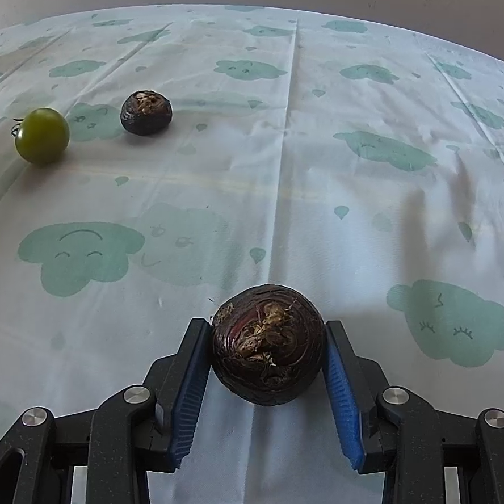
Estimate the real-world distance between the counter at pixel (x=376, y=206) and the green fruit at pixel (x=42, y=135).
a. 8 cm b. 5 cm c. 13 cm d. 20 cm
d.
narrower than 8 cm, the dark fruit at pixel (x=268, y=344)?
a. No b. Yes
b.
Tell me how far into the scene the green fruit at pixel (x=42, y=135) sits, measured from the camera.
a. 10 cm b. 18 cm c. 6 cm d. 31 cm
b.
